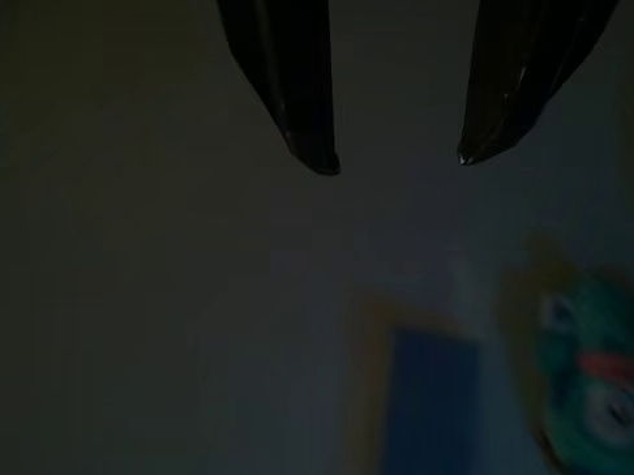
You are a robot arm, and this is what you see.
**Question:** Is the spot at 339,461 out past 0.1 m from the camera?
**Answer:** yes

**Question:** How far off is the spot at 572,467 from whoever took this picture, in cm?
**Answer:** 21.5 cm

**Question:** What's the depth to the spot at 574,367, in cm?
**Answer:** 21.8 cm

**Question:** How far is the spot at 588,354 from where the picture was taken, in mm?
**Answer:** 218 mm

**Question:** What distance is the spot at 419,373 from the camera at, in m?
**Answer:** 0.256 m

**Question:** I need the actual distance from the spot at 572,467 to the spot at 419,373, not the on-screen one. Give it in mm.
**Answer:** 78 mm

